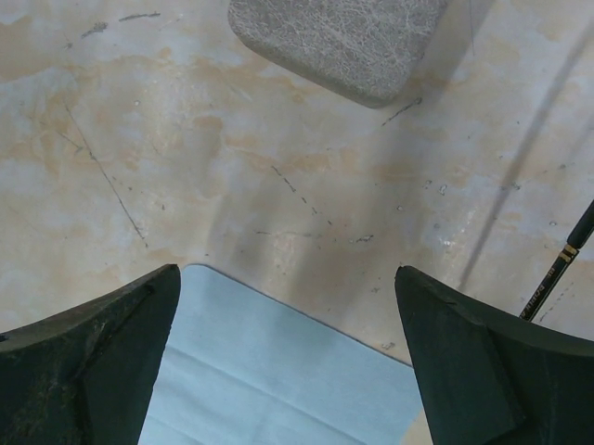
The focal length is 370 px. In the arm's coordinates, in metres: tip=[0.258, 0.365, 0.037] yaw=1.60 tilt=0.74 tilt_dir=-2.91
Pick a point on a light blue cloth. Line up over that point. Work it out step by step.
Light blue cloth: at (254, 373)
Spot straight below the gripper: (296, 261)
Gap right in the image: about -0.022 m
Gap up in the image: about -0.061 m
Image right, in the arm's axes = (cos(yaw), sin(yaw)) = (cos(1.60), sin(1.60)) = (-0.029, 1.000)
Image up, in the arm's axes = (-sin(yaw), cos(yaw)) = (-1.000, -0.029)
Move = gap right * image right + gap up * image up = -0.022 * (-0.029, 1.000) + (-0.061) * (-1.000, -0.029) = (0.062, -0.020) m
Target = tip + move = (0.258, 0.365) + (0.062, -0.020) = (0.320, 0.345) m
Distance to move = sqrt(0.062^2 + (-0.020)^2) = 0.065 m
Lined up to begin with (within 0.02 m)? 0.065 >= 0.02, so no
